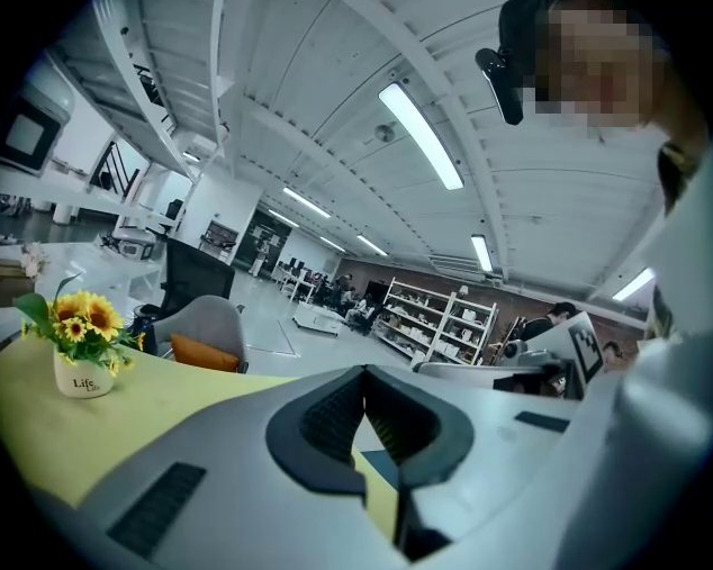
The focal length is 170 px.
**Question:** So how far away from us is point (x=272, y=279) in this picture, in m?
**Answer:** Roughly 4.75 metres.

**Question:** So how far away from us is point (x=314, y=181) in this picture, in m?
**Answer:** Roughly 3.28 metres.

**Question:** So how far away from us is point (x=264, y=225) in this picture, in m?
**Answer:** Roughly 4.53 metres.

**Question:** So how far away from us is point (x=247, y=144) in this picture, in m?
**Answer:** Roughly 2.55 metres.

